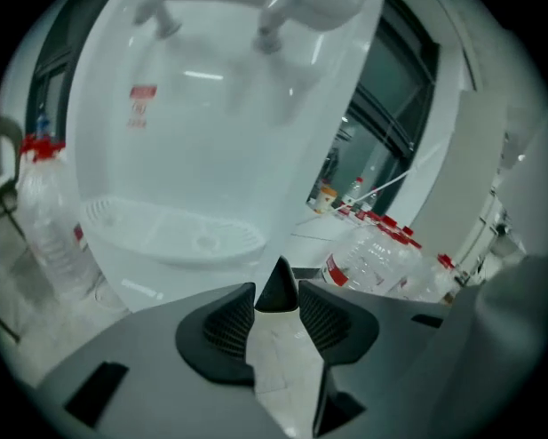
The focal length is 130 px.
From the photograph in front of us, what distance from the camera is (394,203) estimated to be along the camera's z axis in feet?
2.977

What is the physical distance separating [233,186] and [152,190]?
96 millimetres

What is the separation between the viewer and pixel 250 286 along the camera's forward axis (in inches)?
3.49

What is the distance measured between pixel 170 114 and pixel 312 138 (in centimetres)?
14.2

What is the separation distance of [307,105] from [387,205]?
1.268 meters

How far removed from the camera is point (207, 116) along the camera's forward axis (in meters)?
0.102

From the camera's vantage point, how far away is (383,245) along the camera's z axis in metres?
0.428

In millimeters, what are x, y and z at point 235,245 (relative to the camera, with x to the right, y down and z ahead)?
(-42, 29, 143)

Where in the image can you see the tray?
(173, 236)

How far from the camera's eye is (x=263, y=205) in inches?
6.04

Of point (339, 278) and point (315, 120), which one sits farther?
point (339, 278)

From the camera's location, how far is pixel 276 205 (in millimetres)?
149

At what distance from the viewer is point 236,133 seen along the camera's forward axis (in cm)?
11.8

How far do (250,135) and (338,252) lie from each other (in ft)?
1.890

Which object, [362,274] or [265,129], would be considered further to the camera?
[362,274]

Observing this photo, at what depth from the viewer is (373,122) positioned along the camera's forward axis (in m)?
0.632

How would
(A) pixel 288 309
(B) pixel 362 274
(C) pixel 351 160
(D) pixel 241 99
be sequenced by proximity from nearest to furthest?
1. (D) pixel 241 99
2. (A) pixel 288 309
3. (B) pixel 362 274
4. (C) pixel 351 160

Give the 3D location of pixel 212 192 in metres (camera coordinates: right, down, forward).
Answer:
(-0.068, -0.030, 0.139)
